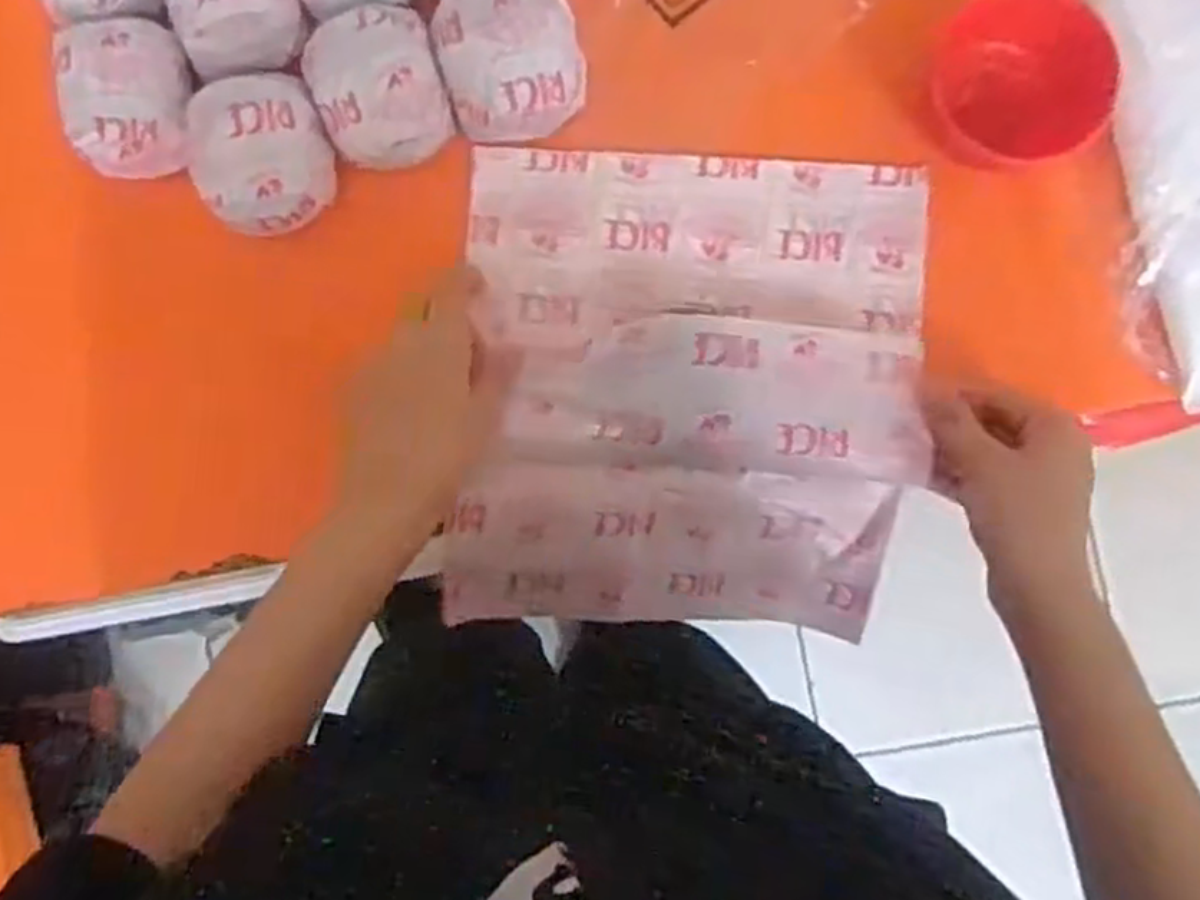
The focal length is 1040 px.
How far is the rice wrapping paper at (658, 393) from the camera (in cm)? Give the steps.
Opposite edges: (687, 154), (687, 620)
Real span ≈ 25.4 cm
Apparent span = 620 - 154 = 466 px
Depth = focal length × real span / apparent span = 1040 × 25.4 / 466 = 56.7 cm
